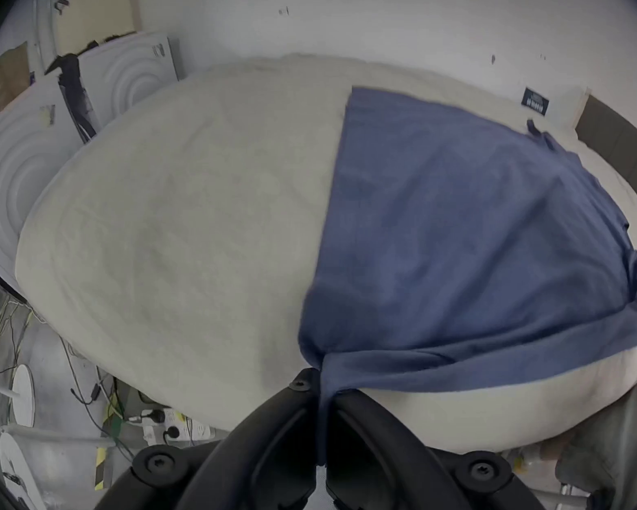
Depth of the spot at pixel (314, 337) minus depth of the spot at pixel (316, 436) (cm)?
4.6cm
Depth of the spot at pixel (238, 197) minus depth of the spot at pixel (237, 331) (cm)?
6.1cm
Depth of the spot at pixel (254, 157) minus depth of the spot at pixel (415, 336) (cm)?
9.9cm
How far do you reckon the spot at pixel (316, 436) is from the spot at pixel (254, 157) (cm)?
23.8cm
Depth reading at the spot at pixel (416, 179) (cm)?
19.5cm
